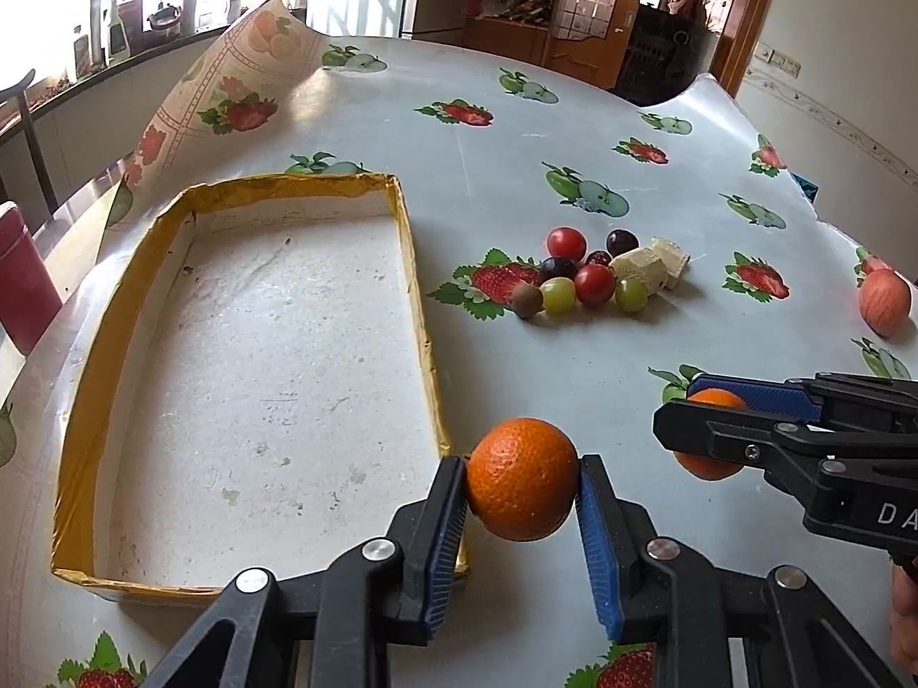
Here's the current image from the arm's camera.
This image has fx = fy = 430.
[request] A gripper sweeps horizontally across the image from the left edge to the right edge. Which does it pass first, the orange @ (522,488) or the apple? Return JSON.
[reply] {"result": "the orange"}
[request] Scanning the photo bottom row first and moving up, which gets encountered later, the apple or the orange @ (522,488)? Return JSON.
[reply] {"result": "the apple"}
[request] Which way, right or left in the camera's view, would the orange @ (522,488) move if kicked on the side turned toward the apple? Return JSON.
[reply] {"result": "left"}
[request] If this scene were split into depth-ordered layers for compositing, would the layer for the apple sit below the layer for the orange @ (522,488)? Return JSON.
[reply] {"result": "yes"}
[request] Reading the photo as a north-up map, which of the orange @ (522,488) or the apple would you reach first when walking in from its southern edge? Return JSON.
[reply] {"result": "the orange"}
